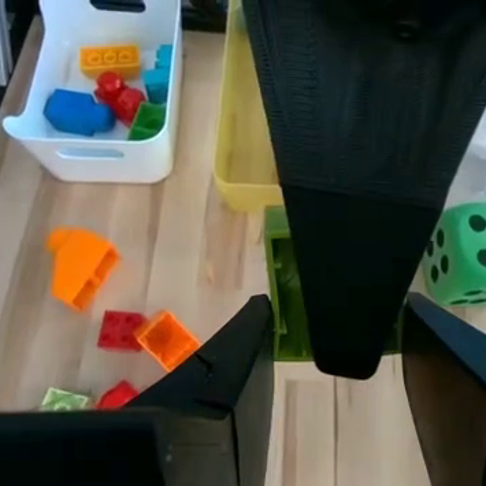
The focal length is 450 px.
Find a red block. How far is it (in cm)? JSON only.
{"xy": [122, 322], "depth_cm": 38.1}
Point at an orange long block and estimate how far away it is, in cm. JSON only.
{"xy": [86, 255], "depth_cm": 38.8}
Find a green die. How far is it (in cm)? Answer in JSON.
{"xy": [482, 260], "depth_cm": 37.3}
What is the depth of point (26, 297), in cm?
39.8
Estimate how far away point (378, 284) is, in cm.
8.2
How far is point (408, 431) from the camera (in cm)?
38.9
